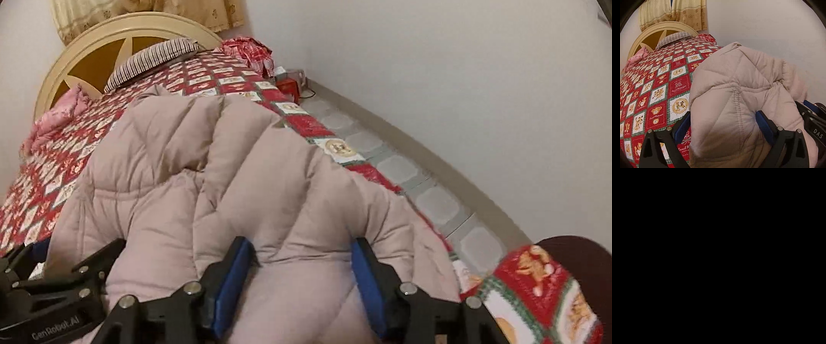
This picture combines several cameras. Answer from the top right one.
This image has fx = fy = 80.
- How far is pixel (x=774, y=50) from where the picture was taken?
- Approximately 0.841 m.
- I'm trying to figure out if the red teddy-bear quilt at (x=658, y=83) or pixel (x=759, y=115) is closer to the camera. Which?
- Pixel (x=759, y=115).
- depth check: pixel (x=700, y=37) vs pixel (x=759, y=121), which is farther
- Pixel (x=700, y=37).
